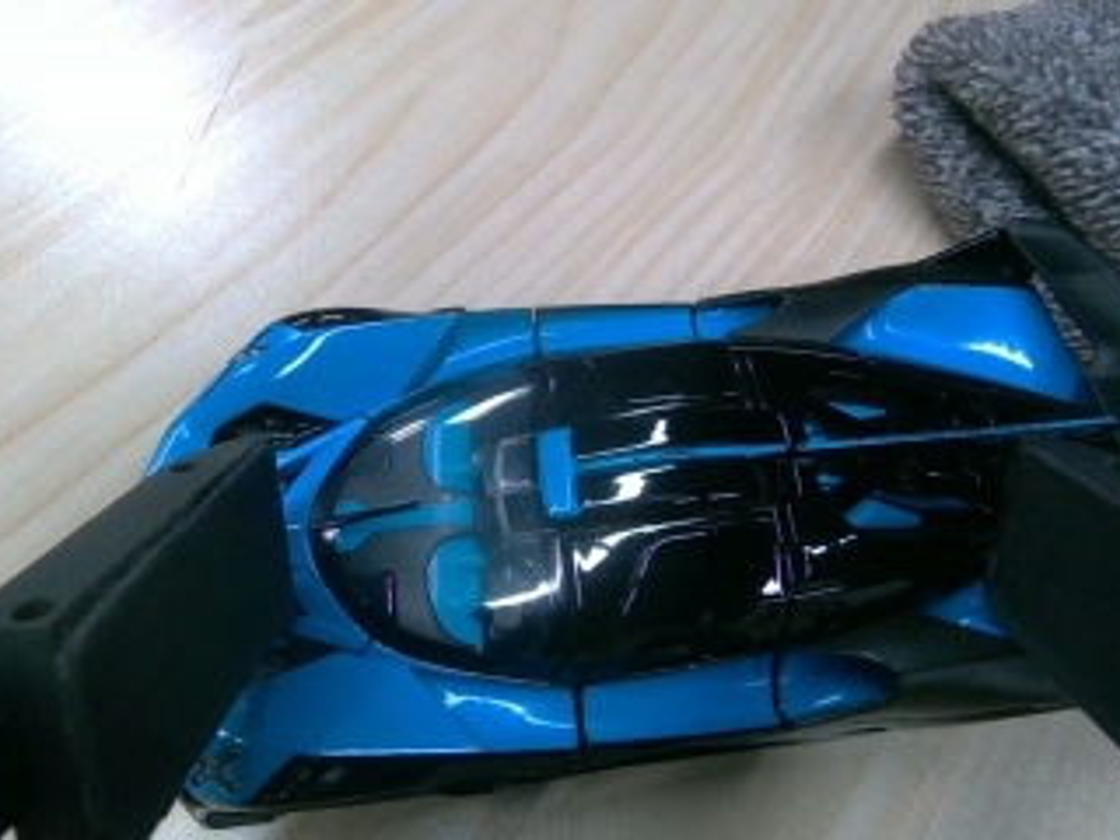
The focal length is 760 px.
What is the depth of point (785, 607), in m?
0.087
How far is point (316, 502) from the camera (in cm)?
9.6
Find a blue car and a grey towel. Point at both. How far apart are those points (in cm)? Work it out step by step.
Blue car: at (642, 509), depth ≈ 8.7 cm
Grey towel: at (1100, 113), depth ≈ 13.4 cm
Offset in the image plane ≈ 10.9 cm
Depth offset = 13.4 − 8.7 = 4.7 cm
Total distance = √(offset in the image plane² + depth offset²) = √(10.9² + 4.7²) = 11.9 cm
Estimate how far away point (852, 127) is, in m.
0.171
